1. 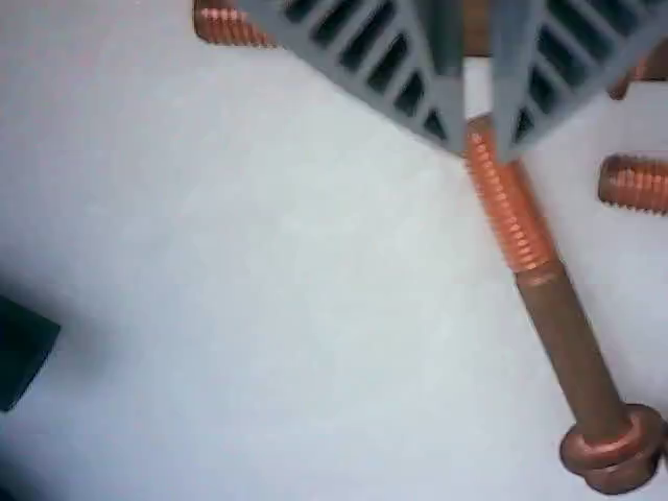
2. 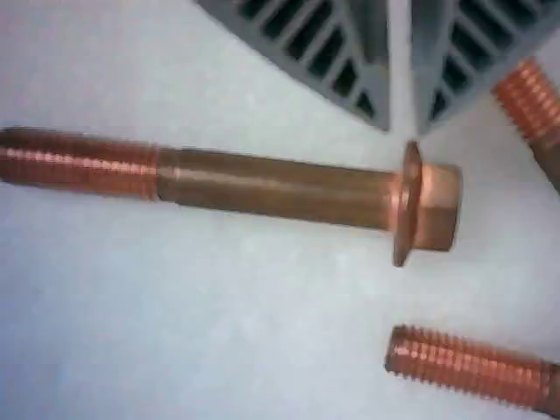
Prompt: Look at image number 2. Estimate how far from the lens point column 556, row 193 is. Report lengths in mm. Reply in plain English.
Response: In camera coordinates, point column 556, row 193 has a depth of 157mm.

